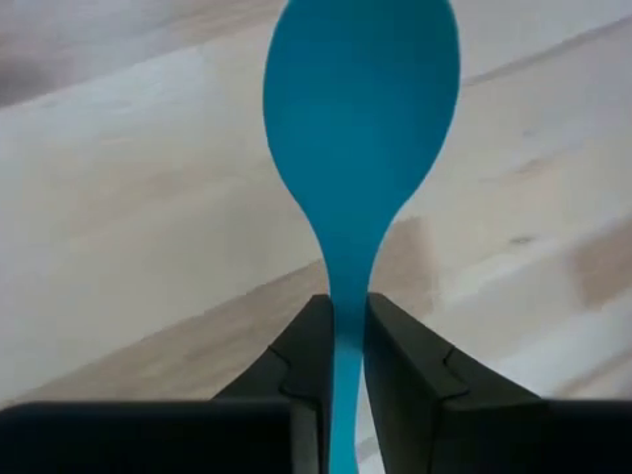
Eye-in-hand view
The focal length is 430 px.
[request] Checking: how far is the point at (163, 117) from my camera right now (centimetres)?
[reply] about 14.4 centimetres
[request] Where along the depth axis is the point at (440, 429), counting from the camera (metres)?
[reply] about 0.057 metres
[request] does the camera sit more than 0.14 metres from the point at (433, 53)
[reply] no
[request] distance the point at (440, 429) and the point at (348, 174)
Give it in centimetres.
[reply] about 5.2 centimetres
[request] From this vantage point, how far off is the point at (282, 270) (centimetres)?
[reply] about 16.7 centimetres
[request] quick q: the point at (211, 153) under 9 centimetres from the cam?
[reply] no
